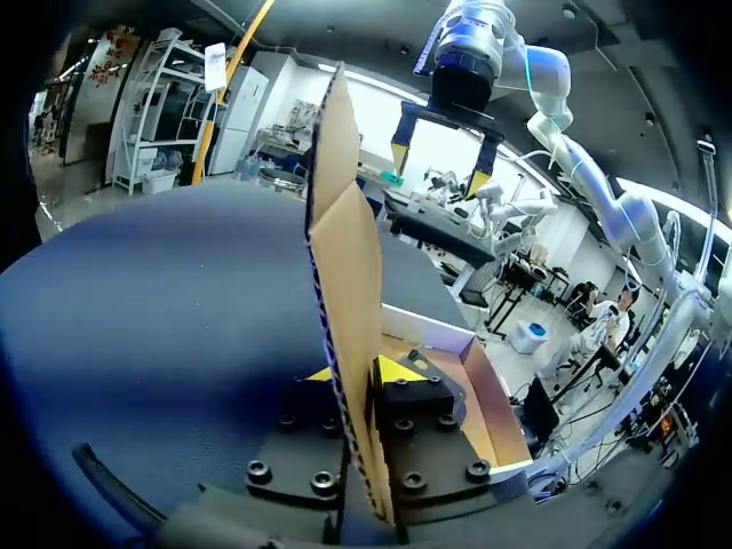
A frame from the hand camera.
The depth of the point at (297, 339) is 22.5 cm.
The point at (544, 208) and the point at (235, 154) are 452.0 cm apart.
Comparing the point at (182, 149) and the point at (235, 154), the more distant object is the point at (235, 154).
Relative to the camera, the point at (291, 125) sits at a depth of 416.6 cm.
The camera sees the point at (177, 240) at a depth of 26.6 cm.
The distance from the camera to the point at (233, 230) is 36.2 cm.
